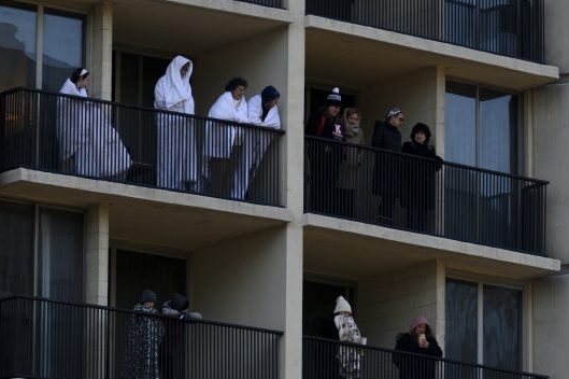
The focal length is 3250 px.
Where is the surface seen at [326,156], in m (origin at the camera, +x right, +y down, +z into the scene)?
(0.73, -0.57, 56.16)

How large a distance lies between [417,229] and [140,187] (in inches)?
230

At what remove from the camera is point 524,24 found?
59790 mm

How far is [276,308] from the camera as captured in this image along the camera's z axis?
54959 mm

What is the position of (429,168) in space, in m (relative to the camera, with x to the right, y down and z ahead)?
(2.57, -0.37, 57.44)

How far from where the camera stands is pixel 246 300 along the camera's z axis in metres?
55.6

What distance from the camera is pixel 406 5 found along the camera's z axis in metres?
59.1

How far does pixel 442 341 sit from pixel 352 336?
7.40ft

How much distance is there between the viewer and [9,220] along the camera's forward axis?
175 ft

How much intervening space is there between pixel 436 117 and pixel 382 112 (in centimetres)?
145

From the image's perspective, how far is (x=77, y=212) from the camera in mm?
54193

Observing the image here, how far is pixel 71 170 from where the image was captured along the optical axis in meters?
53.3

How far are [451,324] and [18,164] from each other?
941 cm

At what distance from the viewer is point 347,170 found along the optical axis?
5638 cm

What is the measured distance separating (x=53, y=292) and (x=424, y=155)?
7.68m

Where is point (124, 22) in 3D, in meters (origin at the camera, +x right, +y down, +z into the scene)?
(-2.75, -2.86, 55.62)

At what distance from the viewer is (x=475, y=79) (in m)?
59.1

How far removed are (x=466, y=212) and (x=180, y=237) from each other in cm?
546
